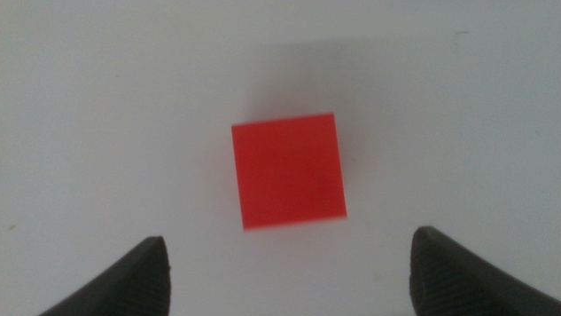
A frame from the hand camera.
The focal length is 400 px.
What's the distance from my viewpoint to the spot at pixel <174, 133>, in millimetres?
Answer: 244
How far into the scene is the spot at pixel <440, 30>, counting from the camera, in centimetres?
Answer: 24.9
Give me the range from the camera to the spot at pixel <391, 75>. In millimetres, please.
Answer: 247
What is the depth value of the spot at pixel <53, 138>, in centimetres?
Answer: 24.3
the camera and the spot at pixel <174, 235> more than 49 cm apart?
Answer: Nope.
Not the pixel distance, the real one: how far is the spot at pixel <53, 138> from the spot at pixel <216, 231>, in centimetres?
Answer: 11.3
